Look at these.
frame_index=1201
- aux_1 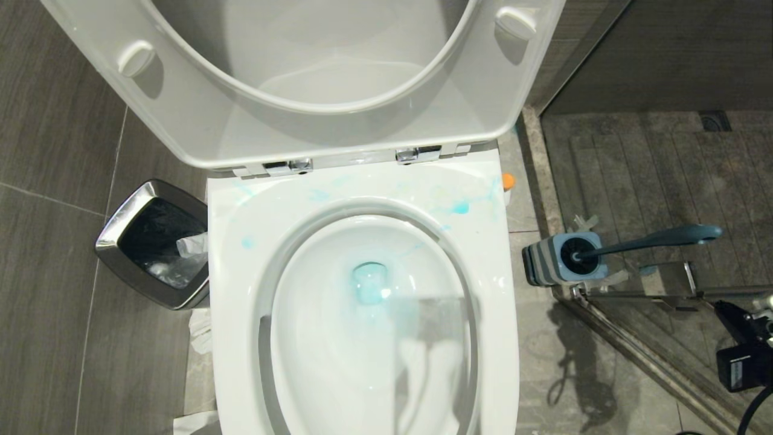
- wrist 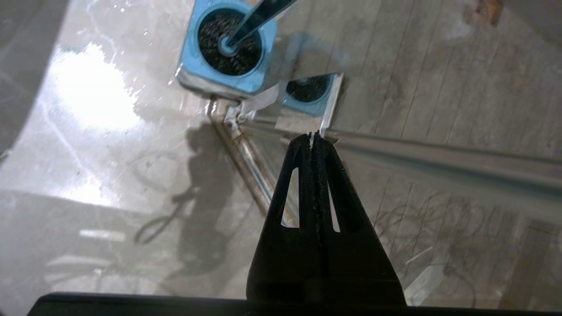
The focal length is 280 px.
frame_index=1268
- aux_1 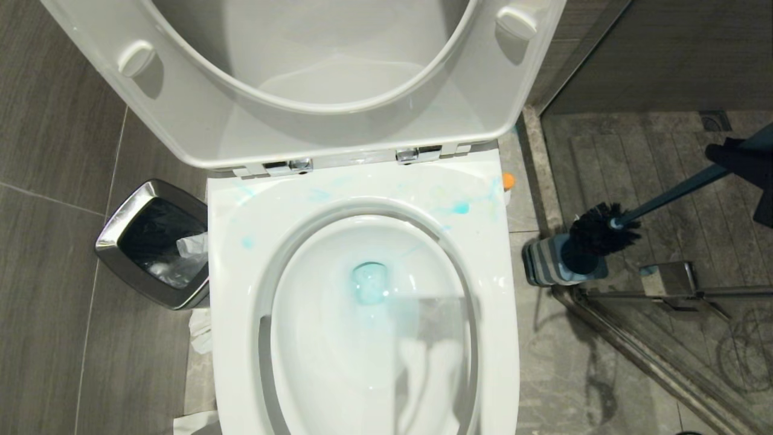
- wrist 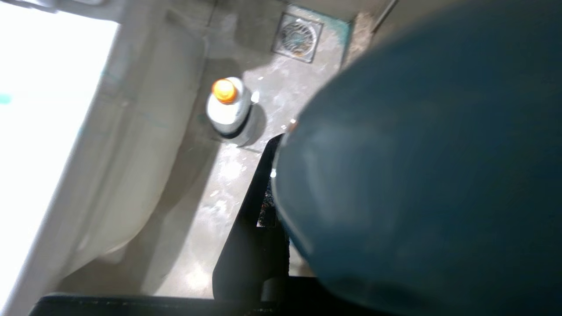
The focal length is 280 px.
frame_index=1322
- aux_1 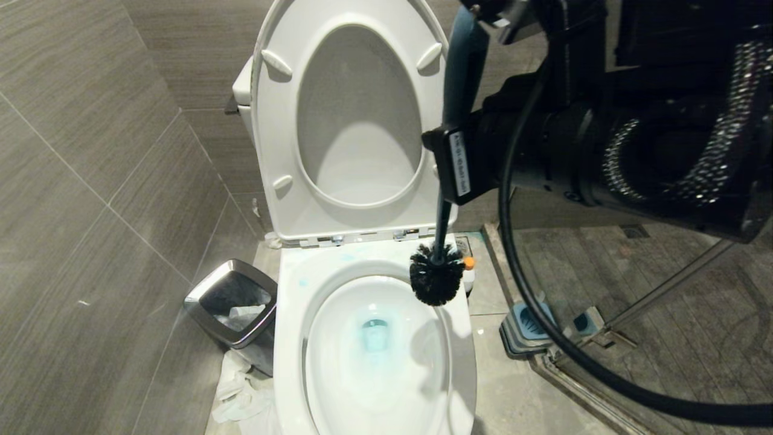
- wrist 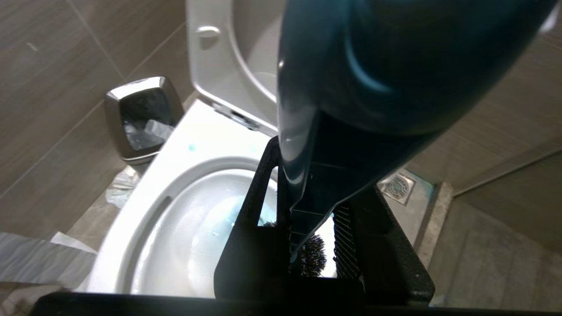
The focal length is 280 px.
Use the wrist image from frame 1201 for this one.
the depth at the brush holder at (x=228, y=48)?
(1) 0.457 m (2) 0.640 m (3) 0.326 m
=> (3) 0.326 m
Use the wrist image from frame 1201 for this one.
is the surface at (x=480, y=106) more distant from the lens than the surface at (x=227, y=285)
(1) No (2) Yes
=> (2) Yes
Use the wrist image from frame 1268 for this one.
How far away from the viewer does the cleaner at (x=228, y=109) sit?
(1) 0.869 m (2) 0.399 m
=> (2) 0.399 m
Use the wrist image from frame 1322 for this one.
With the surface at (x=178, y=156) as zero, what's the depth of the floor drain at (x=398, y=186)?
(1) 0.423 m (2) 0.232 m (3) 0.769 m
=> (1) 0.423 m
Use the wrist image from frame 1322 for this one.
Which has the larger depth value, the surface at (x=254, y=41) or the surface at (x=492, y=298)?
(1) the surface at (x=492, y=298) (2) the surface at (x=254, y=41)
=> (1) the surface at (x=492, y=298)
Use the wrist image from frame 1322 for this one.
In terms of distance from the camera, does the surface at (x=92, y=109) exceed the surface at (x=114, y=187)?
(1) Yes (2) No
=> (2) No
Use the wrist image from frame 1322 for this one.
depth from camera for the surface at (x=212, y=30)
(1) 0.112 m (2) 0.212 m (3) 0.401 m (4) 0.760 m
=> (3) 0.401 m
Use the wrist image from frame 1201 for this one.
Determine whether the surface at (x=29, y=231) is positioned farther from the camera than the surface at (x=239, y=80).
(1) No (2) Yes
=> (2) Yes
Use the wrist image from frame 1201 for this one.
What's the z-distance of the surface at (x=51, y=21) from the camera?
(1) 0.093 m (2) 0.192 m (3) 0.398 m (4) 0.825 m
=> (3) 0.398 m
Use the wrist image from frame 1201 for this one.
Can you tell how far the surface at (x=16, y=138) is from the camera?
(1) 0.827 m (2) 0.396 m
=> (2) 0.396 m
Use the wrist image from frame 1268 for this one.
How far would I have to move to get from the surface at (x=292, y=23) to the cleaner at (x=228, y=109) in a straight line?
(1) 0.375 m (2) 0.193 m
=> (1) 0.375 m
